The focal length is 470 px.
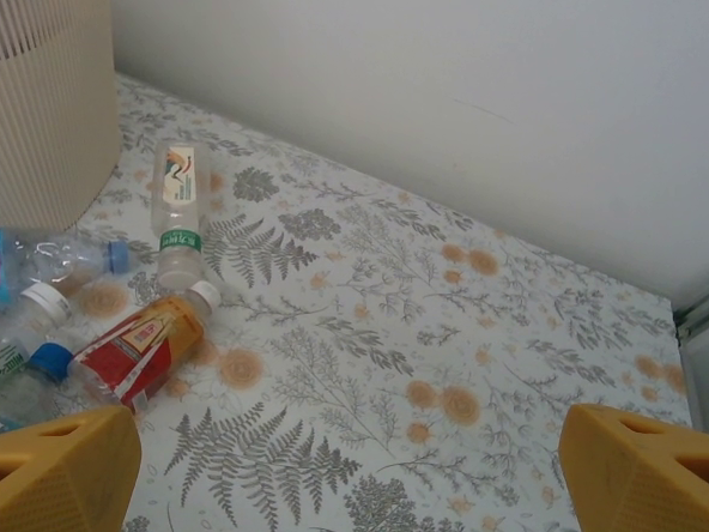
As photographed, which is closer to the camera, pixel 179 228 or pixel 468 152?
pixel 179 228

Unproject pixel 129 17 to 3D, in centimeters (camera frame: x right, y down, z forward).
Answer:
(-32.2, -35.6, 65.9)

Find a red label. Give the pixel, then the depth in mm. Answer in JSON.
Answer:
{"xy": [143, 343], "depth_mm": 368}

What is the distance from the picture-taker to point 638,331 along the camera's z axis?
0.590m

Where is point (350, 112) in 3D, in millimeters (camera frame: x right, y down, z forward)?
(-6, -216, 658)

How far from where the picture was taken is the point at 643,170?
589 mm

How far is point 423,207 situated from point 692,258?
381 mm

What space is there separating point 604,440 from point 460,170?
623mm

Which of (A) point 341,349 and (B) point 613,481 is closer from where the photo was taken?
(B) point 613,481

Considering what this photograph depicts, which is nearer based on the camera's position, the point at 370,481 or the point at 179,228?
the point at 370,481

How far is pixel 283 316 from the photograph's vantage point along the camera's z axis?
482 mm

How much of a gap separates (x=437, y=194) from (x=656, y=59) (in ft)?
1.018

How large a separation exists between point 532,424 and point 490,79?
397 millimetres

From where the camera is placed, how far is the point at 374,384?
1.508 ft

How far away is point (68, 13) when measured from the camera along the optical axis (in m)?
0.347

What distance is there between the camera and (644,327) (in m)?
0.597

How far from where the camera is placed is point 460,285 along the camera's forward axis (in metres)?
0.566

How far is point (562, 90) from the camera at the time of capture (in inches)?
21.77
